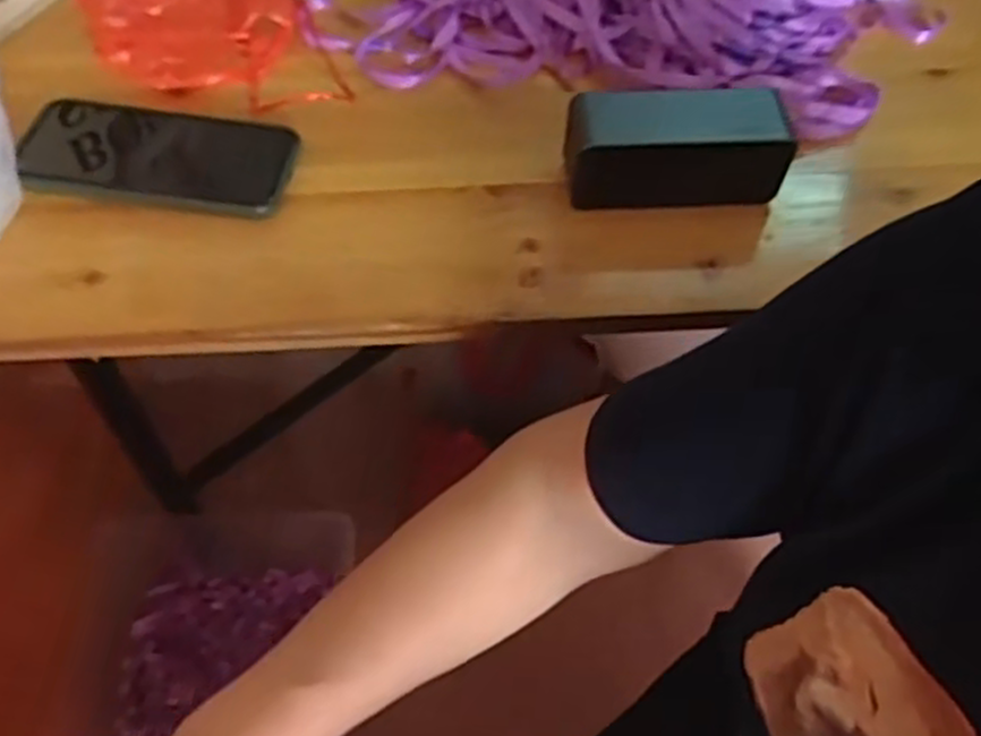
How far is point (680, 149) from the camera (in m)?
0.52
